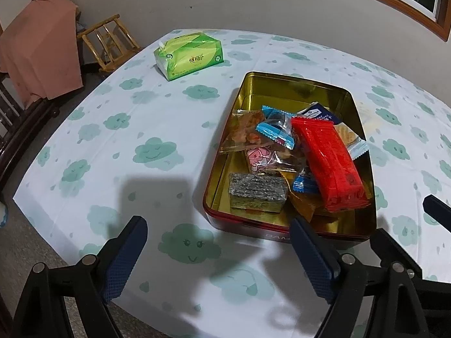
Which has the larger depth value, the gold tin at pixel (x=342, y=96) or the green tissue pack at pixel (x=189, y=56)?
The green tissue pack.
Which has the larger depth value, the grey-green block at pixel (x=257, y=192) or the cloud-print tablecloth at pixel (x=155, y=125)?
The cloud-print tablecloth.
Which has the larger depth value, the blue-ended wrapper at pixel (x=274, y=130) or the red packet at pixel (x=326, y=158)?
The blue-ended wrapper.
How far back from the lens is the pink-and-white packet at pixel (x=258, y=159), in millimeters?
226 millimeters.
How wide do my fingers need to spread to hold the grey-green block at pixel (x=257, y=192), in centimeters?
4.0 centimeters.
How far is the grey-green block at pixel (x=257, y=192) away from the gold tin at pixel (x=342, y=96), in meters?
0.226 meters.
